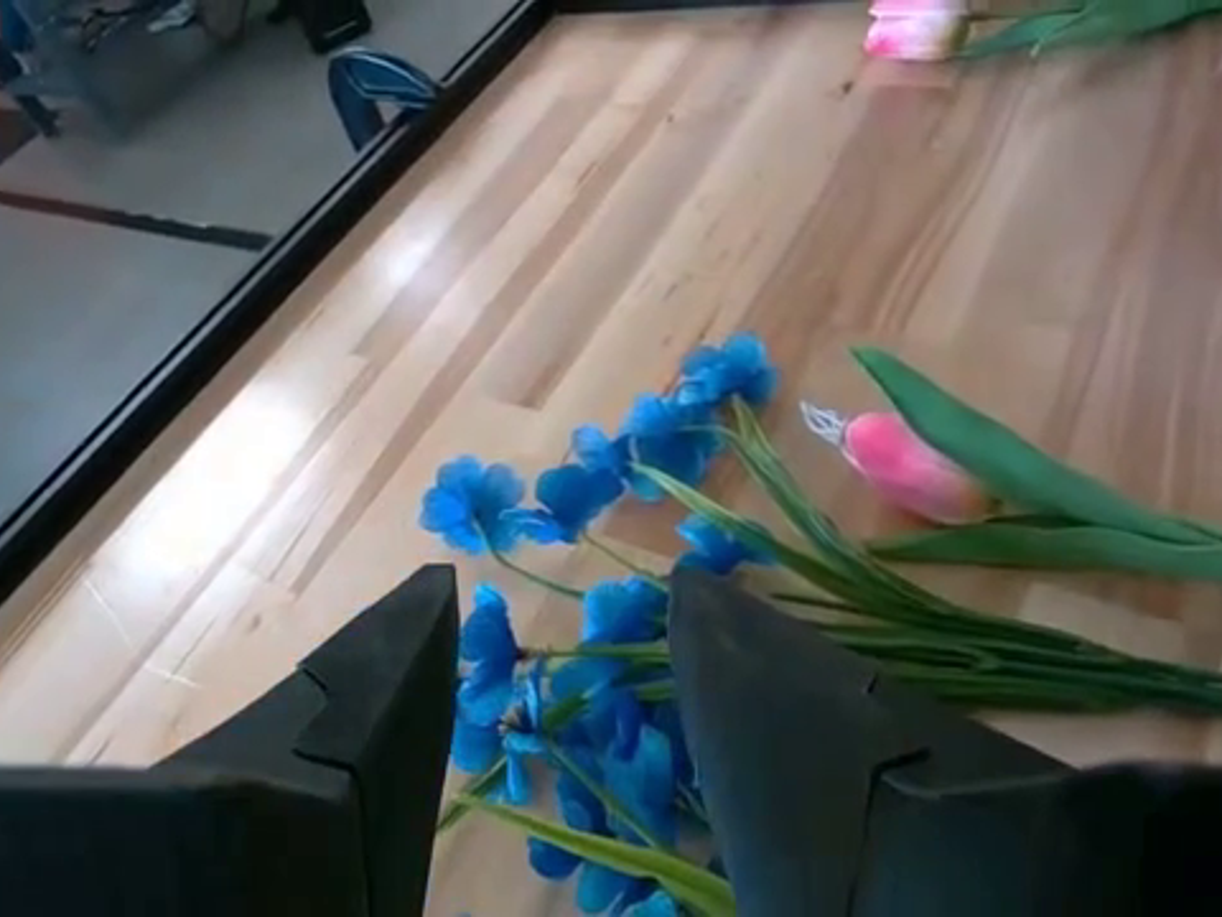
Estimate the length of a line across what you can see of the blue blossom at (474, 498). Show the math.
True size ≈ 3.0 cm
Edge pixels: (463, 549), (482, 467)
Size in the image = √((482 − 463)² + (549 − 467)²) = 84 px
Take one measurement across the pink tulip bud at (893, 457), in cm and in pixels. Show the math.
True size ≈ 4.5 cm
Edge pixels: (849, 420), (967, 521)
Size in the image = √((967 − 849)² + (521 − 420)²) = 155 px
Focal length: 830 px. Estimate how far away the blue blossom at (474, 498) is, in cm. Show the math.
Distance = focal length × true size ÷ size in the image = 830 × 3.0 ÷ 84 = 29.6 cm
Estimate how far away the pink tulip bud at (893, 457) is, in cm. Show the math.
Distance = focal length × true size ÷ size in the image = 830 × 4.5 ÷ 155 = 24.1 cm
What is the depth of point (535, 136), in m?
0.480
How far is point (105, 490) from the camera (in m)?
0.398
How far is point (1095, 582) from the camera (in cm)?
23.1
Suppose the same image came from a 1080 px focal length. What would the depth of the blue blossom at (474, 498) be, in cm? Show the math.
Distance = focal length × true size ÷ size in the image = 1080 × 3.0 ÷ 84 = 38.6 cm
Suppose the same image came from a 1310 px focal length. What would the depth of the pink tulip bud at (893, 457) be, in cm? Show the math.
Distance = focal length × true size ÷ size in the image = 1310 × 4.5 ÷ 155 = 38.0 cm
